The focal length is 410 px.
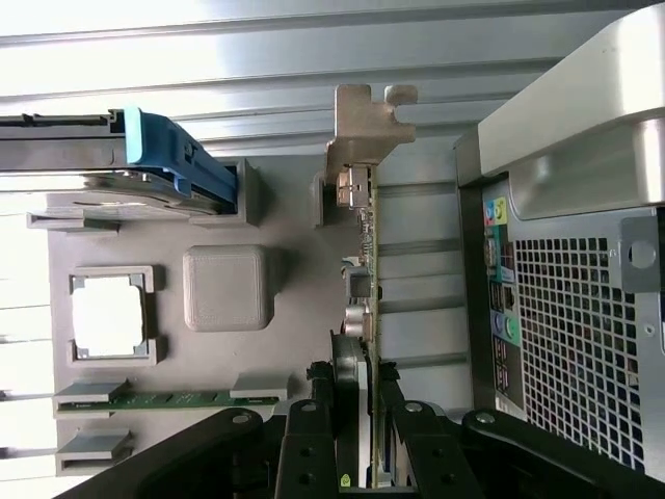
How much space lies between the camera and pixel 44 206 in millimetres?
172

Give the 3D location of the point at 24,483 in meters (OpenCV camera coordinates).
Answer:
(-0.215, 0.161, 0.284)

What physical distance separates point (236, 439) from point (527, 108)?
0.17m

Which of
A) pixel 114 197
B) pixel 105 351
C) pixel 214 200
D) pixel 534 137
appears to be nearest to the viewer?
pixel 114 197

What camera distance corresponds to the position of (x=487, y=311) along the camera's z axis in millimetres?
267

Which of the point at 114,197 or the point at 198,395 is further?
the point at 198,395

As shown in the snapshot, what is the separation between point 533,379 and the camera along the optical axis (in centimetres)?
22.0

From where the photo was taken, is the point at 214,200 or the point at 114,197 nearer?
the point at 114,197

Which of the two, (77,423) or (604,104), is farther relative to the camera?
(77,423)

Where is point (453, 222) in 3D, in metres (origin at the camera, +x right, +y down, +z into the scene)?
(0.084, -0.022, 0.283)

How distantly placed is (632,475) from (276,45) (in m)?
0.29

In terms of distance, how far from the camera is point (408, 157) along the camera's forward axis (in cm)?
28.2

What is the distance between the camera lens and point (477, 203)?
10.40 inches

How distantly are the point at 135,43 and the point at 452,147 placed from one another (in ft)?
0.75

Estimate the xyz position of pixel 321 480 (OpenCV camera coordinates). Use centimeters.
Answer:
(-0.2, 4.2, 7.5)

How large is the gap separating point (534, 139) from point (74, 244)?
0.913 ft

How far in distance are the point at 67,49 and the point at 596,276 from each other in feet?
1.13

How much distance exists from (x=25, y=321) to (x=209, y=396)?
142 mm

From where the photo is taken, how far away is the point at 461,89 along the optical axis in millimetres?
282

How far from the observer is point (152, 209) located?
196 millimetres

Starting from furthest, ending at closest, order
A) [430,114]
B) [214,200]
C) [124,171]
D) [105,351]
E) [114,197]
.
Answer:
[430,114], [105,351], [214,200], [114,197], [124,171]

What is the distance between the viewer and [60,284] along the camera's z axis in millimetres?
271

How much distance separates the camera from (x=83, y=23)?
0.905ft
